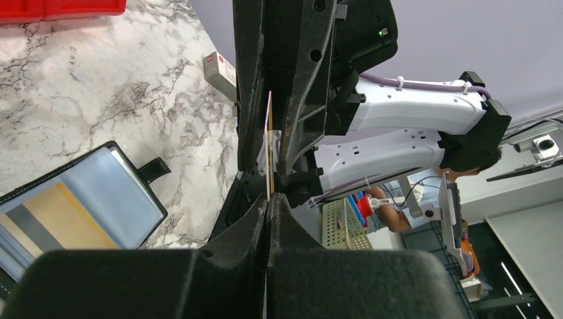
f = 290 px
The estimated depth of point (x=127, y=201) from the camera is 29.1 centimeters.
The depth of point (x=384, y=260) is 3.3 centimeters.
The distance from the camera to point (x=367, y=150) comes out to 45.2 centimeters.
In the real scene, point (x=305, y=58) and point (x=447, y=161) are separated by 34.5 centimeters, point to point.
The nearer to the camera, of point (x=433, y=109) and point (x=305, y=58), is point (x=305, y=58).
The photo places point (x=96, y=86) at a depth of 31.7 centimeters.
Point (x=96, y=86) and point (x=433, y=109) are 40.0 centimeters apart.
In the real scene, point (x=384, y=260) and point (x=127, y=201) are separated by 31.0 centimeters, point to point.
